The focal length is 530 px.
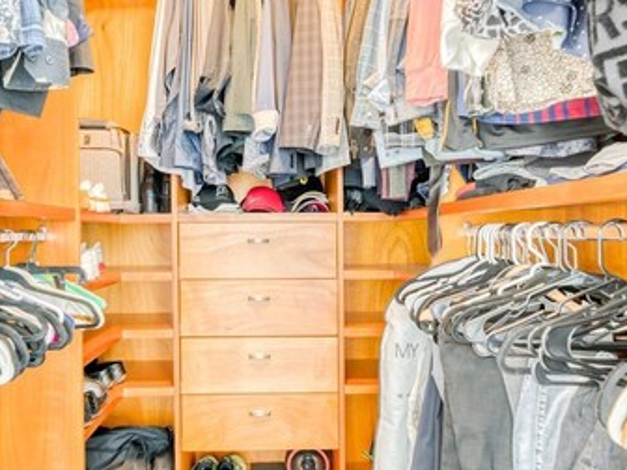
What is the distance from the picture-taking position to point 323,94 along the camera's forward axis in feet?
5.83

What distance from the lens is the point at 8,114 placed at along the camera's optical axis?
139cm

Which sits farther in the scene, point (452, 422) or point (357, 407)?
point (357, 407)

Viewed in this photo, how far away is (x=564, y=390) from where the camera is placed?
75cm

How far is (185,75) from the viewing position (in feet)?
5.80

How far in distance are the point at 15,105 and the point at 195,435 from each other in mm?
1368

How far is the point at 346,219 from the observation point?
1.98 metres

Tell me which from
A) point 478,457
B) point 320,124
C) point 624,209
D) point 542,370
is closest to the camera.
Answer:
point 542,370

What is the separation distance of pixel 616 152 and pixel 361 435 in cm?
174

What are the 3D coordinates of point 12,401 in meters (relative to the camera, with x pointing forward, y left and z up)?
(1.36, 0.81, -0.45)

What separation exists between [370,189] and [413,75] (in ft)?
2.73

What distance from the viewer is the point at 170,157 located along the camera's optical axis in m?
1.76

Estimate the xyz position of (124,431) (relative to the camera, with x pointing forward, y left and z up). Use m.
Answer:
(2.00, 0.74, -0.76)

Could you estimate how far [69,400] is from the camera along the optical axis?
139cm

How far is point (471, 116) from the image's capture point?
1.11 metres

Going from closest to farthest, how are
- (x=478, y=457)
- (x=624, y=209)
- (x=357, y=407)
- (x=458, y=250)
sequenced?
(x=478, y=457) < (x=624, y=209) < (x=458, y=250) < (x=357, y=407)

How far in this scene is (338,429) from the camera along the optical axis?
194 cm

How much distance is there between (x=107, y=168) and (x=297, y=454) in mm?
1294

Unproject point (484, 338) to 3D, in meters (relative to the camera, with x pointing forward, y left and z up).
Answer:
(0.85, -0.26, -0.16)

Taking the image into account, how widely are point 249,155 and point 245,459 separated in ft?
4.07

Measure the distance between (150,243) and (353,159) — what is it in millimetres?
935

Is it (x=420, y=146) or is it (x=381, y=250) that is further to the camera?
(x=381, y=250)

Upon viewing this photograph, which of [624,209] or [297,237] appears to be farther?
[297,237]
